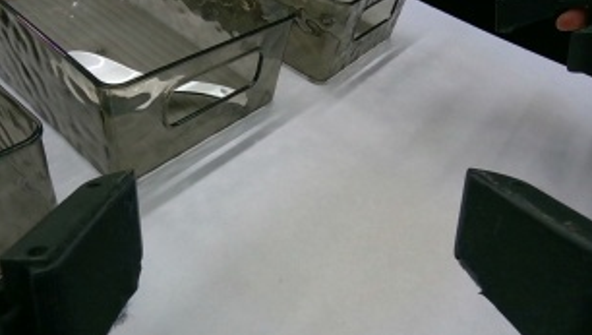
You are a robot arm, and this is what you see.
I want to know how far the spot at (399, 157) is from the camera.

About 12.9 inches.

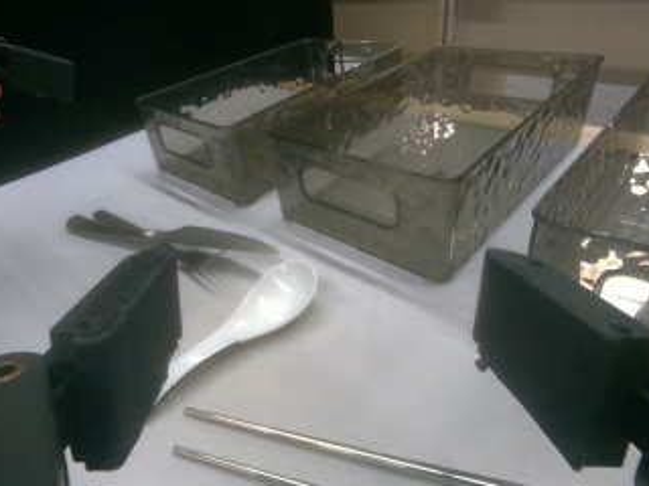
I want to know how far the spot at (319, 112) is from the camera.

About 14.4 inches.

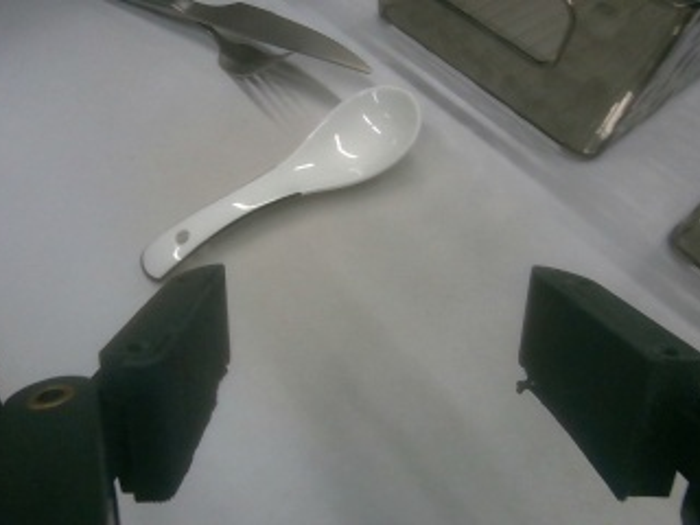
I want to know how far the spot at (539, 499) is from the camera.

About 6.0 inches.

